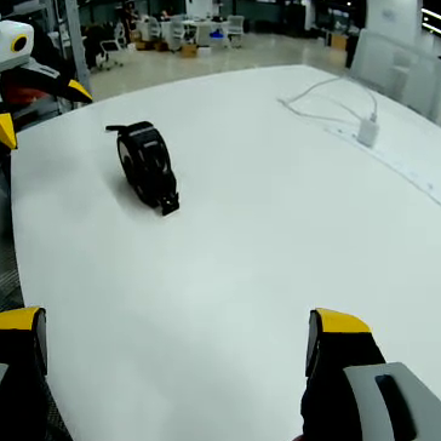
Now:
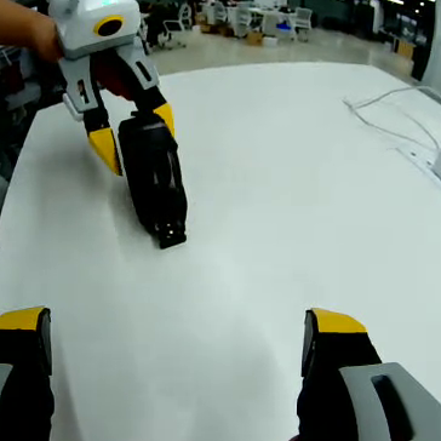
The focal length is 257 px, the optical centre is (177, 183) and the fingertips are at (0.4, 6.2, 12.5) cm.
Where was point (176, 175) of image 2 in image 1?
[167, 162]
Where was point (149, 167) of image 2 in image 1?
[153, 155]
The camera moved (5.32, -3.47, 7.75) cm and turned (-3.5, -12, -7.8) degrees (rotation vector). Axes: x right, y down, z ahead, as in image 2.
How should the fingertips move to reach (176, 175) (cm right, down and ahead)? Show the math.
Match in image 1: (167, 162)
Lens distortion: small
With the camera's turn undone = (167, 162) rotated by (3.5, 12, 7.8) degrees = (225, 148)
Disparity in x = 225 − 176 = 49 px
Pixels from centre = 225 − 177 = 48 px
Depth = (focal length × move right − pixels from centre × move ahead) ÷ disparity = (257 × 5.32 − 48 × 7.75) ÷ 49 = (1367.24 − 372) ÷ 49 = 995.24 ÷ 49 = 20.3 cm
Right of the camera = (x − centre x) × depth ÷ focal length = (176 − 177) × 20.3 ÷ 257 = -0.1 cm
Down from the camera = (y − centre y) × depth ÷ focal length = (175 − 183) × 20.3 ÷ 257 = -0.6 cm
Offset = (right, down, depth) − fingertips = (-0.1, -0.6, 20.3) − (0.4, 6.2, 12.5) = (-0.5, -6.8, 7.8) cm
If I closed now, would that point be between the fingertips? no
